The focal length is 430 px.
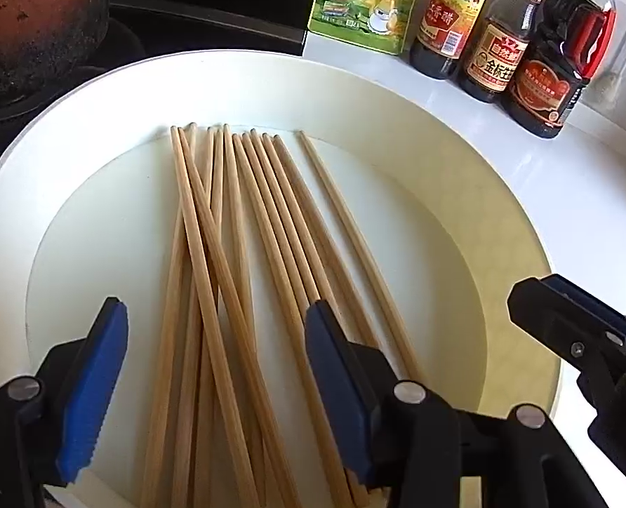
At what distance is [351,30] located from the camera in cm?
48.3

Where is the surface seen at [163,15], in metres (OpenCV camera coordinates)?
(-0.169, -0.284, 0.431)

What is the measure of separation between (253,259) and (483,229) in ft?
0.494

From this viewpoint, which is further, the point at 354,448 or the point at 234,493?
the point at 234,493

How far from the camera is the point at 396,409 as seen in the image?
8.0cm

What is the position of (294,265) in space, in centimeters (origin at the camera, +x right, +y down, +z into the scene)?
(-1.0, 0.6, 23.4)

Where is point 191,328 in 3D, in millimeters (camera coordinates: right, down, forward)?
(-56, 36, 195)

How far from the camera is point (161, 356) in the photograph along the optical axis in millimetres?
182

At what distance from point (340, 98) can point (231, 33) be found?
0.237 m

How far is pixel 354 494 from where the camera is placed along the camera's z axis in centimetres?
17.2

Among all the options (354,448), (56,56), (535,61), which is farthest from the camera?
(535,61)

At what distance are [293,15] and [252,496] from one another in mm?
474

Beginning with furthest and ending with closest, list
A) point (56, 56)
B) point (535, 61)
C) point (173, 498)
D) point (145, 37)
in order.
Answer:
point (535, 61) > point (145, 37) > point (56, 56) > point (173, 498)

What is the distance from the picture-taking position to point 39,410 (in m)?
0.066

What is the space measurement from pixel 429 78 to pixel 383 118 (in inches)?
10.39

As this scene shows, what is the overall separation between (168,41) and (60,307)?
0.335 meters

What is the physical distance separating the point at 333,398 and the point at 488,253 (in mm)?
203

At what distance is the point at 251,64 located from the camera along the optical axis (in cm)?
26.2

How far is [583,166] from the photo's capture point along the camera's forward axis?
0.508 meters

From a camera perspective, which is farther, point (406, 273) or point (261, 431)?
point (406, 273)

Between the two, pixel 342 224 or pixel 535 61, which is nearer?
pixel 342 224

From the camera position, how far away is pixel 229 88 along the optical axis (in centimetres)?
26.9

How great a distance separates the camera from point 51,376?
76 mm
